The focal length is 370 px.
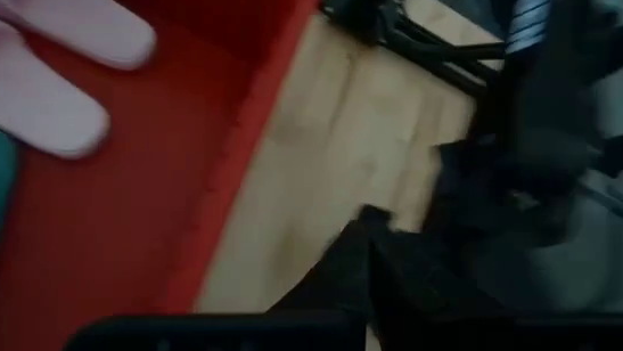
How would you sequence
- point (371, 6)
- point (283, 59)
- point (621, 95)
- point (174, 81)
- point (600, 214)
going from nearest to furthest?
point (283, 59) < point (174, 81) < point (371, 6) < point (600, 214) < point (621, 95)

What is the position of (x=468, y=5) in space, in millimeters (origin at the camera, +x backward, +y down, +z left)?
(-2118, -1007, -930)

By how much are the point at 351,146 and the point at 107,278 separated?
0.37 metres

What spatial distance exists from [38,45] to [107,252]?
0.26m

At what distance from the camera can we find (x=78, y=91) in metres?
0.44

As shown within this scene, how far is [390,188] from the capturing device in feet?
1.91

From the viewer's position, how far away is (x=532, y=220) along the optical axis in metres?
0.24

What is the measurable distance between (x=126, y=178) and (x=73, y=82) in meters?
0.14

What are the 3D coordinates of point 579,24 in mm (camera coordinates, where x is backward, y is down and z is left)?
(-229, -99, -175)

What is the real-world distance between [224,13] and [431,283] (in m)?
0.50

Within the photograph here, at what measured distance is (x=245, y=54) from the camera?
543mm

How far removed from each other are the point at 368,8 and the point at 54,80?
46.4cm

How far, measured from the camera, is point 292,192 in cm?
53.1

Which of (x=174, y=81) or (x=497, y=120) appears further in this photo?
(x=174, y=81)

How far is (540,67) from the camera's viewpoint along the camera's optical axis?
8.71 inches

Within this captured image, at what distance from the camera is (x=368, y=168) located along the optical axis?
583 millimetres

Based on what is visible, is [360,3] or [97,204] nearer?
[97,204]

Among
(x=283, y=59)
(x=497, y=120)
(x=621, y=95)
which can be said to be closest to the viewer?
(x=497, y=120)

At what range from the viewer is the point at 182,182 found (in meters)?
0.47

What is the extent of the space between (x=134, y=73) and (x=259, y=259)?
0.960 feet

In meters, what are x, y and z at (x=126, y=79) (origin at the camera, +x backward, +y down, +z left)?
(-0.490, -0.125, 0.238)

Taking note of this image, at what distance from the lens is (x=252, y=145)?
31.7 centimetres
